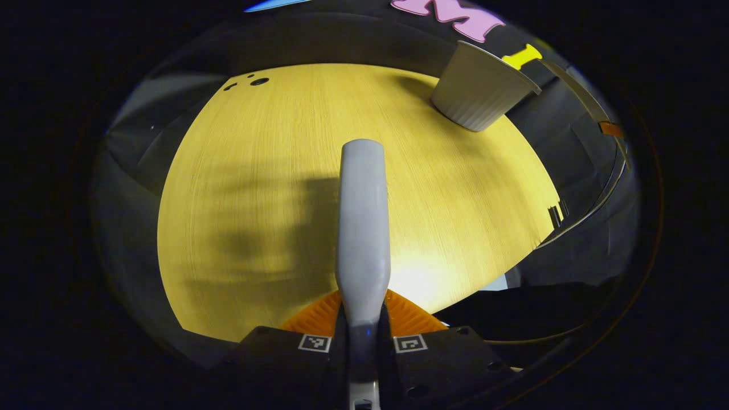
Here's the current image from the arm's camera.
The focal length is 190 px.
> Estimate how far from the lens the point at (347, 204) is. (in cm)
10.8
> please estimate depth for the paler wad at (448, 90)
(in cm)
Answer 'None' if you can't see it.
None
> How far away does the point at (420, 136) sit from the point where this was shot? (in cm)
24.8
